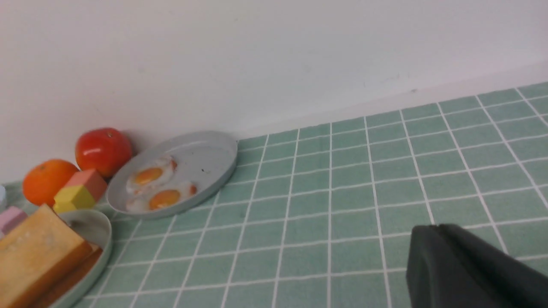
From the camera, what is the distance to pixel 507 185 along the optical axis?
1.220 feet

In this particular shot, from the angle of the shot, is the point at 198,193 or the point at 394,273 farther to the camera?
the point at 198,193

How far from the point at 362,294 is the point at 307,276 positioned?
52mm

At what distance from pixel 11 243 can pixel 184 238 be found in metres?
0.196

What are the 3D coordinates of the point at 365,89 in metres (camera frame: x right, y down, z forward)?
(0.120, -0.104, 0.563)

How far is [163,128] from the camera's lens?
24.52 inches

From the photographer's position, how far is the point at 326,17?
0.508 meters

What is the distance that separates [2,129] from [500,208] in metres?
0.721

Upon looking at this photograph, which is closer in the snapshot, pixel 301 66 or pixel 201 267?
pixel 201 267

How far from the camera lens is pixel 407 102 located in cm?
54.7

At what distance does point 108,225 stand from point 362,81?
0.387 metres

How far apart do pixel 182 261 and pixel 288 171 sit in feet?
0.552

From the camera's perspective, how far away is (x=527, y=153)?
401mm

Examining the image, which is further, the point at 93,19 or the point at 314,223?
the point at 93,19

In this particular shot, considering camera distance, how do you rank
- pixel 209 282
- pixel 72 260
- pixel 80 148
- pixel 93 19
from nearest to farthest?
pixel 209 282
pixel 72 260
pixel 93 19
pixel 80 148

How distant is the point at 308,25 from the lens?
51.4 cm

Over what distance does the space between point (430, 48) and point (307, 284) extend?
1.194 ft

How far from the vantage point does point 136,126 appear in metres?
0.624

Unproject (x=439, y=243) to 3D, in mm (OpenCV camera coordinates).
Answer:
(39, 21, 97)

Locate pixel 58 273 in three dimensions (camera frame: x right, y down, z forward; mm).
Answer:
(-228, 115, 396)

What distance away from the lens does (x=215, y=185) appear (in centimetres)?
48.8

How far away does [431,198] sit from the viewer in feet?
1.264

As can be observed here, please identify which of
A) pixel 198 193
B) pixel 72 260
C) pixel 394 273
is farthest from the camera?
pixel 198 193
